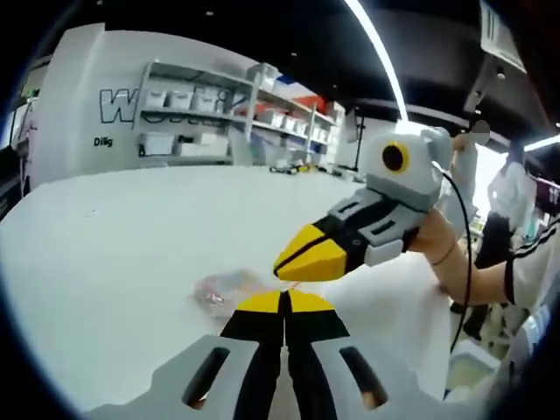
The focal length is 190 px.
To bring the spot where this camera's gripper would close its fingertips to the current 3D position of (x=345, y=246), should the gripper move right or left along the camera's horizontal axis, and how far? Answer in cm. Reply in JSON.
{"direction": "right", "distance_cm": 5.4}

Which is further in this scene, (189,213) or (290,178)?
(290,178)

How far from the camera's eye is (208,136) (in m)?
2.283

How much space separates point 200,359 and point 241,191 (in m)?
0.601

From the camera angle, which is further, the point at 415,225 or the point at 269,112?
the point at 269,112

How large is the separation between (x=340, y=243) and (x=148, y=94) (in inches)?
100.02

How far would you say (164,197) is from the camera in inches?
17.49

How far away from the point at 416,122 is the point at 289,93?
3.535 metres

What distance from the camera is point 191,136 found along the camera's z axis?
8.348 ft

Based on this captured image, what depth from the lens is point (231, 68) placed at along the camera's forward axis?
2.470 m

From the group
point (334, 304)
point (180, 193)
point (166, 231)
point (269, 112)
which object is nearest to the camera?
point (334, 304)

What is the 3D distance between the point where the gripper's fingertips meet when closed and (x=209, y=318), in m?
0.094

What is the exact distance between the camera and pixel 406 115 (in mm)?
3543

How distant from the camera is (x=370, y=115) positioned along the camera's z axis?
4547 millimetres

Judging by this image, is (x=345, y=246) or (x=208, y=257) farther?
(x=208, y=257)

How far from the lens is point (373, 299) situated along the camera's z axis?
0.209 metres

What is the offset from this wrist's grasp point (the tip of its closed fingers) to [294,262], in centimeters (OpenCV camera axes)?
(1.2, -0.7, 2.7)

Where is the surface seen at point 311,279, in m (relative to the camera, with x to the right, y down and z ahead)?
(0.023, 0.059, 0.149)

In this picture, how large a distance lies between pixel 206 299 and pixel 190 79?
3075mm

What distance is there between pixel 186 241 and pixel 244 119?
2.585m

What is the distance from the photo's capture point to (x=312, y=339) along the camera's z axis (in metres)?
0.063

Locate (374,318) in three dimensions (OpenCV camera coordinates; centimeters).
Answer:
(11.0, 13.1, 17.5)

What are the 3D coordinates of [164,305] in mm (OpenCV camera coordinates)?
(-124, 100, 144)

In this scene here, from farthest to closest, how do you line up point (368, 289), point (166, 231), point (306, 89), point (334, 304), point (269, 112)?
1. point (306, 89)
2. point (269, 112)
3. point (166, 231)
4. point (368, 289)
5. point (334, 304)

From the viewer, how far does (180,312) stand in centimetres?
14.5

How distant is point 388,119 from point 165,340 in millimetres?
5868

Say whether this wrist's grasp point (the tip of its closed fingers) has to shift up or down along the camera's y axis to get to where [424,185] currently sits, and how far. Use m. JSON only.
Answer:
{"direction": "up", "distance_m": 0.072}
